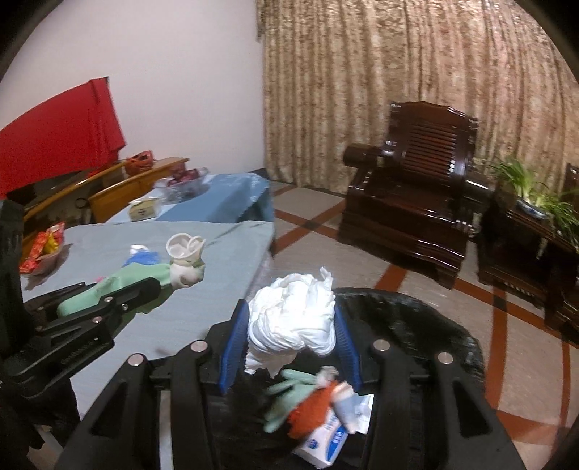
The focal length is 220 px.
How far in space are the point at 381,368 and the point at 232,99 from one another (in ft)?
8.464

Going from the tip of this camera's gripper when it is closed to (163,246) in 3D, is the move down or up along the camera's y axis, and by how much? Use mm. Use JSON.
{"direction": "up", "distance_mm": 37}

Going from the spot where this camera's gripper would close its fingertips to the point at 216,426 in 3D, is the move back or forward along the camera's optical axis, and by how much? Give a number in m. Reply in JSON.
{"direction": "forward", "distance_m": 0.035}

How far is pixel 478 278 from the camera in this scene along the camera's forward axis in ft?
3.362

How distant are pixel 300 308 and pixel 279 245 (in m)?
1.324

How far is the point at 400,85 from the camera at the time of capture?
4.183 feet

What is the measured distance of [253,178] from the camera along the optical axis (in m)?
1.098

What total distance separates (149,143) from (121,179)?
0.443m

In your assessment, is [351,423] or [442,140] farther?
[442,140]

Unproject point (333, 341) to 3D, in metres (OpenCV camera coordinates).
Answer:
(0.023, 0.049, 0.107)

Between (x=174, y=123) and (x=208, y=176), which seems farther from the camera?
(x=174, y=123)

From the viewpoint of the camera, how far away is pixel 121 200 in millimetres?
1171

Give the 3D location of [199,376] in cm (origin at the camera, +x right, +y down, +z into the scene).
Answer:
(-3.1, 4.5, 6.3)

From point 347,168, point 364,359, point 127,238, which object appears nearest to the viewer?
point 364,359

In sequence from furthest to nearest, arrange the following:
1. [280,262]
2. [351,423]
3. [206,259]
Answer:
[280,262]
[206,259]
[351,423]

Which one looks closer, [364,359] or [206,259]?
[364,359]

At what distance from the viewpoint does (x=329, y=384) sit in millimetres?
300

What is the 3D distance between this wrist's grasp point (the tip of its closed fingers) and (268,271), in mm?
349

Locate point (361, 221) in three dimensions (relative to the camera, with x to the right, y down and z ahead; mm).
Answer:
(419, -150, 1256)

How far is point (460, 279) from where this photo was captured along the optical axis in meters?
1.045

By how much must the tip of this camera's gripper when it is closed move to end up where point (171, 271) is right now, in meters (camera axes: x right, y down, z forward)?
(-0.101, -0.016, 0.038)

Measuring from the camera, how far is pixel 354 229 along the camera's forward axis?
4.319 ft

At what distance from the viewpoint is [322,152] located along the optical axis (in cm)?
212.9

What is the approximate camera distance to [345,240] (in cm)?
141.6

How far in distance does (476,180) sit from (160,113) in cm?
230.2

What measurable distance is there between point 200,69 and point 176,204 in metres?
1.752

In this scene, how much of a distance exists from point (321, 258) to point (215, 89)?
1.964m
